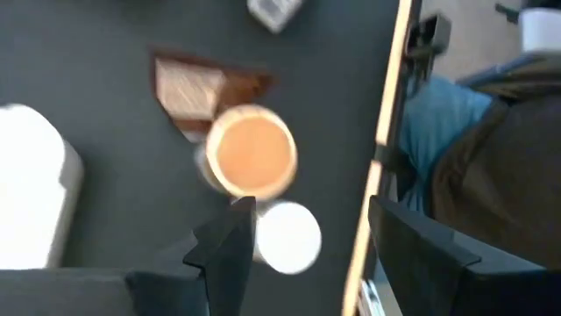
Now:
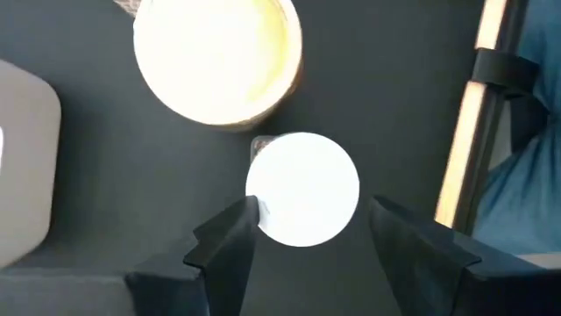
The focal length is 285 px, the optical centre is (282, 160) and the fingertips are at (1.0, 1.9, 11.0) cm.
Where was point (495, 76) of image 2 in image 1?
[387, 160]
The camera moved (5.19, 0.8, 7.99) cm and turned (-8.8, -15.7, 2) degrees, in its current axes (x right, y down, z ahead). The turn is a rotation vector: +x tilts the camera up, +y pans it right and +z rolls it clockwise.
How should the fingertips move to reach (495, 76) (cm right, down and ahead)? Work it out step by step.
Match in image 1: (387, 160)
Lens distortion: small
Corrected for the turn = (387, 160) rotated by (8.8, 15.7, -2) degrees = (490, 106)
Shift in y = 106 − 76 = 30 px
Pixels from centre = 106 − 160 = -54 px
Depth = (focal length × move down − pixels from centre × move ahead) ÷ shift = (285 × 0.8 − (-54) × 7.99) ÷ 30 = (228 − (-431.46)) ÷ 30 = 659.46 ÷ 30 = 22.0 cm
Right of the camera ≈ 16.7 cm
Down from the camera ≈ -6.6 cm
Offset = (right, down, depth) − fingertips = (16.7, -6.6, 22.0) − (1.0, 1.9, 11.0) = (15.7, -8.5, 11.0) cm
Between the fingers? no
